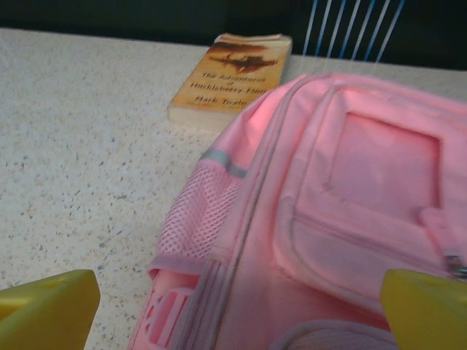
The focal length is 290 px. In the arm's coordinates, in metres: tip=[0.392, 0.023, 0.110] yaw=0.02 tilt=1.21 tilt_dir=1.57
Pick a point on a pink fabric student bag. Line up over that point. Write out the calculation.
Pink fabric student bag: at (350, 219)
Spot straight below the gripper: (233, 326)
Gap right in the image ≈ 0.065 m
Gap up in the image ≈ 0.054 m
Image right, in the arm's axes = (cos(yaw), sin(yaw)) = (cos(0.02), sin(0.02)) = (1.000, 0.020)
Image up, in the arm's axes = (-sin(yaw), cos(yaw)) = (-0.020, 1.000)
Move = gap right × image right + gap up × image up = 0.065 × (1.000, 0.020) + 0.054 × (-0.020, 1.000) = (0.064, 0.055) m
New position = tip + move = (0.392, 0.023) + (0.064, 0.055) = (0.456, 0.078) m
Distance to move = √(0.064² + 0.055²) = 0.084 m
Lined up before the move (within 0.02 m)? 0.084 ≥ 0.02, so no
